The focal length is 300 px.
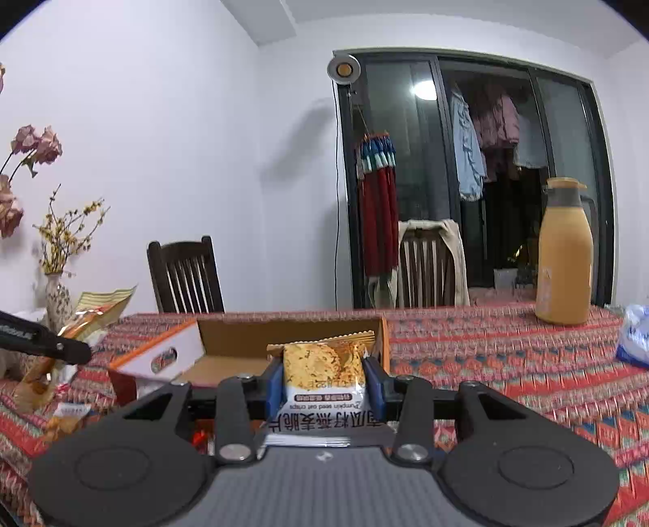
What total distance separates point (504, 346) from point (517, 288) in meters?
3.426

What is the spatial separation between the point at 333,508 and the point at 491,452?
35 millimetres

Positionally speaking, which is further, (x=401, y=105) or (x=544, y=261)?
(x=401, y=105)

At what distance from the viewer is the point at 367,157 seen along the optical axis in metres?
1.466

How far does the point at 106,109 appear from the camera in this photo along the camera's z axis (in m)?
0.639

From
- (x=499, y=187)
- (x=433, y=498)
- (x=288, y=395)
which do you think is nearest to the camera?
(x=433, y=498)

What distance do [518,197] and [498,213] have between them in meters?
0.377

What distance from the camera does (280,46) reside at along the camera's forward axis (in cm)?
174.4

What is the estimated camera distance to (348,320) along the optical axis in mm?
451

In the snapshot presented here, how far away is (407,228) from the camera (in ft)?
5.282

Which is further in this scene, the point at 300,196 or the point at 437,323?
the point at 300,196

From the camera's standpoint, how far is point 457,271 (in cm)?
156.1

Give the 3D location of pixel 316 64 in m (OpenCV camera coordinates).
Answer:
(-0.068, -1.674, 1.750)

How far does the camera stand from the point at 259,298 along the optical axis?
192.7cm

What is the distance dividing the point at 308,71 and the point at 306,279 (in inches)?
61.17

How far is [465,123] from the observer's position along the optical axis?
2145mm

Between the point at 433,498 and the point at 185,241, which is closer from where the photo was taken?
the point at 433,498

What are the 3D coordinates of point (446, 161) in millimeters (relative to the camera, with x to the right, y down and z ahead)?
(848, -921, 1856)

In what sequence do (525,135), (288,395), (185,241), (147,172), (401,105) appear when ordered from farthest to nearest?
(525,135), (401,105), (185,241), (147,172), (288,395)

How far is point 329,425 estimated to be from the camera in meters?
0.112

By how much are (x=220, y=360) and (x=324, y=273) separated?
1.567 metres

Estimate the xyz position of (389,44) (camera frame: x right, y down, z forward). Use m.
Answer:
(0.480, -1.860, 1.650)

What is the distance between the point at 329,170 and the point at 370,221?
1.956 ft
